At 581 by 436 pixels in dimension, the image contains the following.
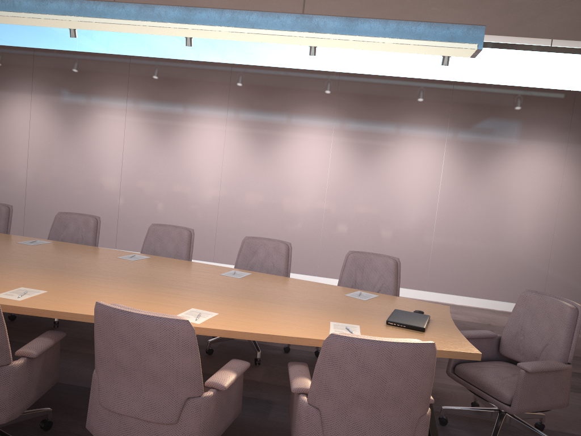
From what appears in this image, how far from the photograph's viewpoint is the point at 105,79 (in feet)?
24.7

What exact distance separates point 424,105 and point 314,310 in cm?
465

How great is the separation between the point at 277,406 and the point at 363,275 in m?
1.43

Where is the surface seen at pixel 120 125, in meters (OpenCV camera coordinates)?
(-2.56, -1.39, 7.56)

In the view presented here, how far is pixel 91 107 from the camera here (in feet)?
24.9

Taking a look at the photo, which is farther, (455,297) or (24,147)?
(24,147)

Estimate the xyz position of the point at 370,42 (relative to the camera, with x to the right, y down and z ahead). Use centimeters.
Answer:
(48, -104, 298)

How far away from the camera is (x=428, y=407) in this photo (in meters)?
2.22

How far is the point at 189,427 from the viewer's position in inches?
84.2

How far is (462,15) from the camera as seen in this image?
4.39 meters

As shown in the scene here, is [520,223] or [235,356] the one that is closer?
[235,356]

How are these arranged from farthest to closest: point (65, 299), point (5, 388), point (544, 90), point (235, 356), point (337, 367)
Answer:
point (544, 90), point (235, 356), point (65, 299), point (5, 388), point (337, 367)

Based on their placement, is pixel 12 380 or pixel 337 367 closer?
pixel 337 367

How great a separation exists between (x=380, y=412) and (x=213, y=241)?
5593 millimetres

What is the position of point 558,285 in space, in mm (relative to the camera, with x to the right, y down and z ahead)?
(3636, 912, 6823)

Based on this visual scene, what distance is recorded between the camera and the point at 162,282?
11.2ft

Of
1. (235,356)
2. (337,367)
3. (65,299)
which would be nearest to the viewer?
(337,367)

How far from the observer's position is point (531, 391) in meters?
2.95

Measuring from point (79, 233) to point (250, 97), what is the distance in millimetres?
3337

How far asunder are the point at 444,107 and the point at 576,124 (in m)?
1.71

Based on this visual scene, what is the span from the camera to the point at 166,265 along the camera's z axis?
3977 millimetres

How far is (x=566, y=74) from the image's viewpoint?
6917mm

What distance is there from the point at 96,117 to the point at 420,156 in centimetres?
481
